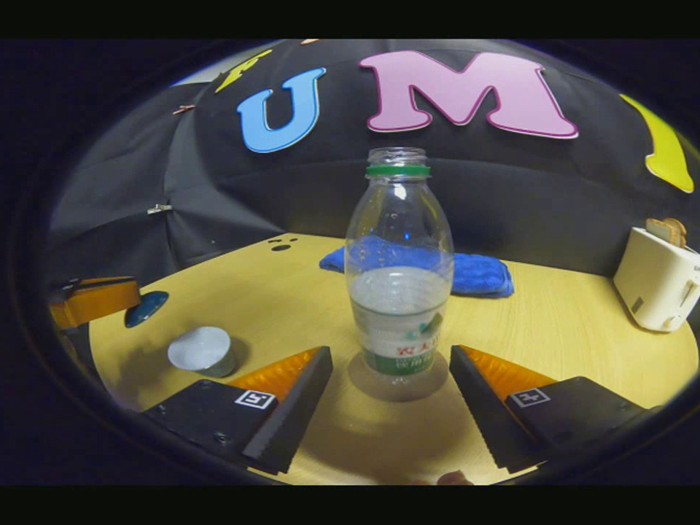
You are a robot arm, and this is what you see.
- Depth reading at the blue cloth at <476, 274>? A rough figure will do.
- 316 mm
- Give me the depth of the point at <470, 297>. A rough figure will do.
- 300 mm
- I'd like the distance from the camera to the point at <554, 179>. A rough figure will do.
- 249 mm
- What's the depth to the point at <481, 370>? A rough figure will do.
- 92 mm
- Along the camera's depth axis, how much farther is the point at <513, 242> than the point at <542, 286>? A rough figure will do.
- 109 mm
